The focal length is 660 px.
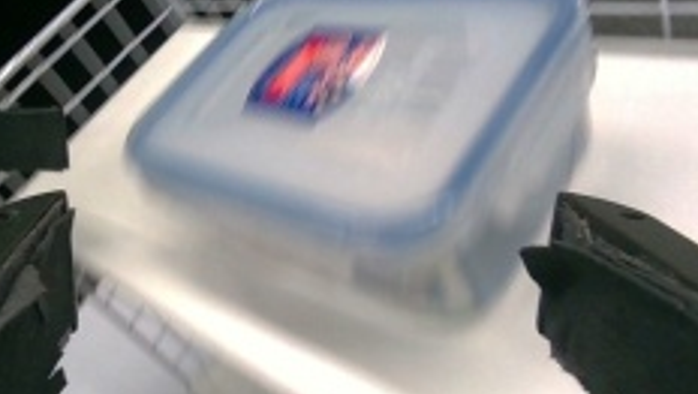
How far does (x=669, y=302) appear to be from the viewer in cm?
7.8

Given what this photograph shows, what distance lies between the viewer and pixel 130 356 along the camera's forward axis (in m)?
0.494

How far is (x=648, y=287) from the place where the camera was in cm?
8.1

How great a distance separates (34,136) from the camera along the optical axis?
9.17 inches

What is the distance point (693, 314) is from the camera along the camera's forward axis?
0.247 ft

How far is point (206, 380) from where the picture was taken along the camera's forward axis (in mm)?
442

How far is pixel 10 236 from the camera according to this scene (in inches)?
3.03

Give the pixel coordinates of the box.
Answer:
[368, 121]
